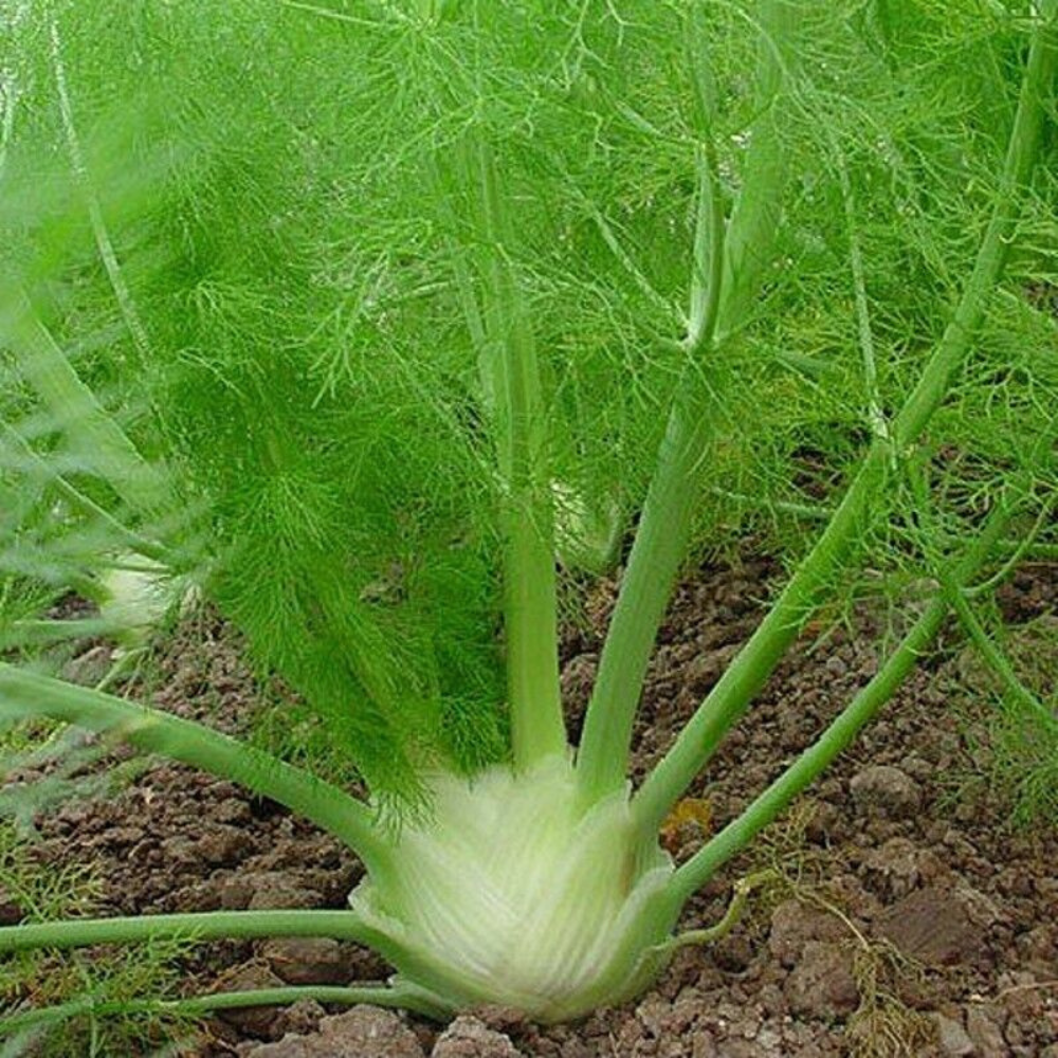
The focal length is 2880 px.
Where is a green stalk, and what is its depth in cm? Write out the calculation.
Position in the image: (520, 494)
Endpoints: (481, 143), (545, 756)
Size in pixels = sqrt((545 - 481)**2 + (756 - 143)**2) = 616 px
Real size ~ 20.5 cm
Depth = focal length * real size / size in pixels = 2880 * 20.5 / 616 = 95.8 cm
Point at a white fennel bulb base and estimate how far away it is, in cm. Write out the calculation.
Position in the image: (521, 897)
Endpoints: (365, 881), (667, 913)
Size in pixels = sqrt((667 - 365)**2 + (913 - 881)**2) = 304 px
Real size ~ 10.1 cm
Depth = focal length * real size / size in pixels = 2880 * 10.1 / 304 = 95.7 cm
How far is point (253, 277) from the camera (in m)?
0.92
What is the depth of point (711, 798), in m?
1.06
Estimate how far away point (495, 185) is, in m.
0.92
